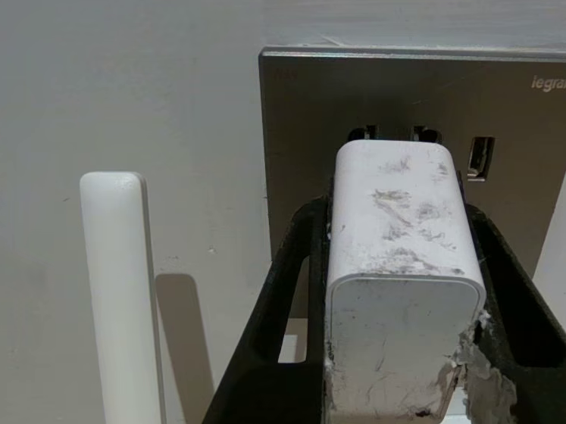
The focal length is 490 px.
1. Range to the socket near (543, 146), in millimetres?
127
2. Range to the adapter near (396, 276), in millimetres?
89
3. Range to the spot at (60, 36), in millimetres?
134
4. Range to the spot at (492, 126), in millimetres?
125
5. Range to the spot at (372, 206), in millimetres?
102
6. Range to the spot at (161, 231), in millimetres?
159
